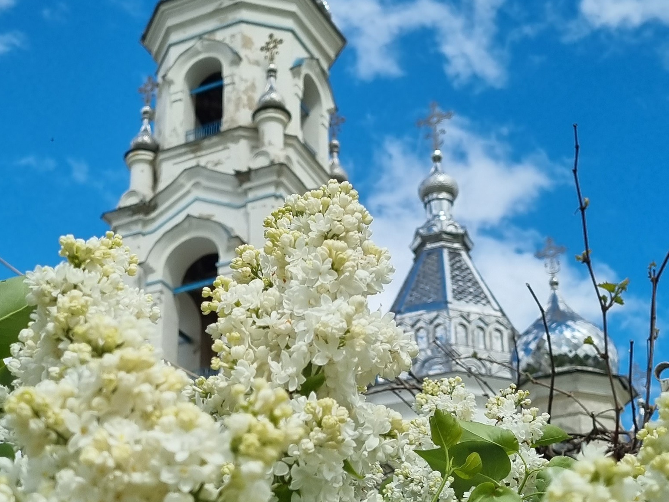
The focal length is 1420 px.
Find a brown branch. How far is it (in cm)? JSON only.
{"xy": [595, 287], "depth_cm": 83.1}
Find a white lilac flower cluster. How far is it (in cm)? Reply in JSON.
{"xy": [126, 456], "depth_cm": 53.6}
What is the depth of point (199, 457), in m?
0.538
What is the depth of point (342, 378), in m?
0.601
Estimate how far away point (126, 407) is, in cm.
54.6
